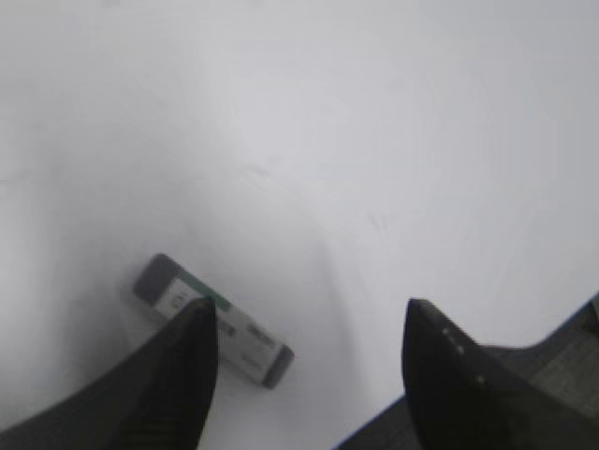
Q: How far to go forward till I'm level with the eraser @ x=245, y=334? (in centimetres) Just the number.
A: 3.0
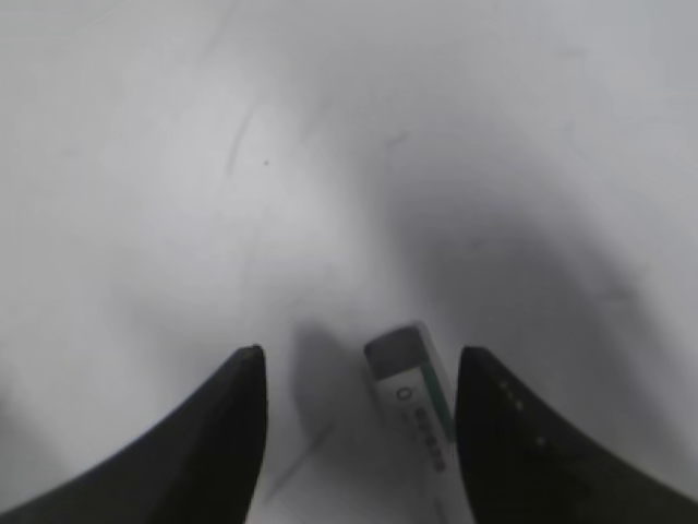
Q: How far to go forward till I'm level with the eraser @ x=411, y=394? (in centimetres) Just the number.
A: 1.7
